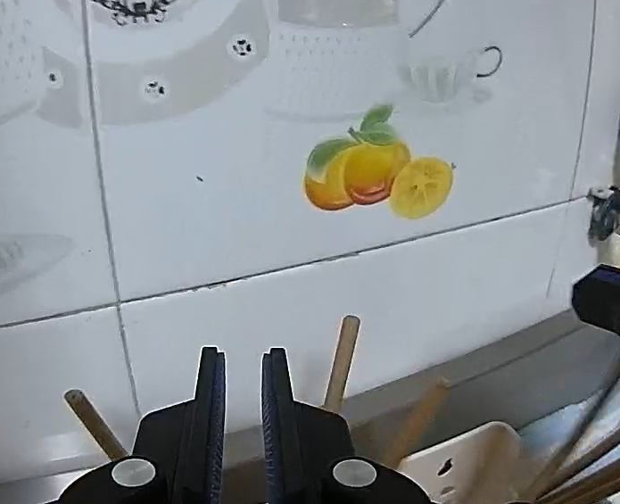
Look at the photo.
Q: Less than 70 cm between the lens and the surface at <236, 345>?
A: yes
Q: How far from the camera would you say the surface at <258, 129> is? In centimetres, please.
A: 25.2 cm
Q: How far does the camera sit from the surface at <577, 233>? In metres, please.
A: 0.417 m
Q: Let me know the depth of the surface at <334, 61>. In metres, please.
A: 0.254 m
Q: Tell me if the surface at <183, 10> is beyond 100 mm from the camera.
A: yes
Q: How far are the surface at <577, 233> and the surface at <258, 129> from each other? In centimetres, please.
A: 30.0 cm
